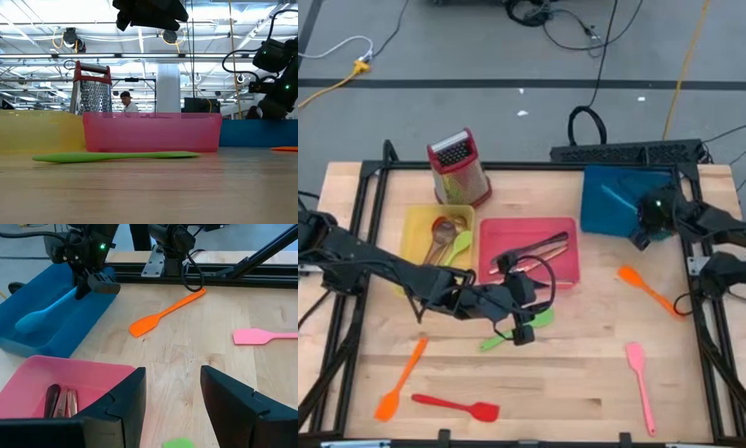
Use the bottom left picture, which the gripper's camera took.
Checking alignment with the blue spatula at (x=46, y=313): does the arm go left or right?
Left
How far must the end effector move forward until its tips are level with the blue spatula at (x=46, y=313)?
33.8 centimeters
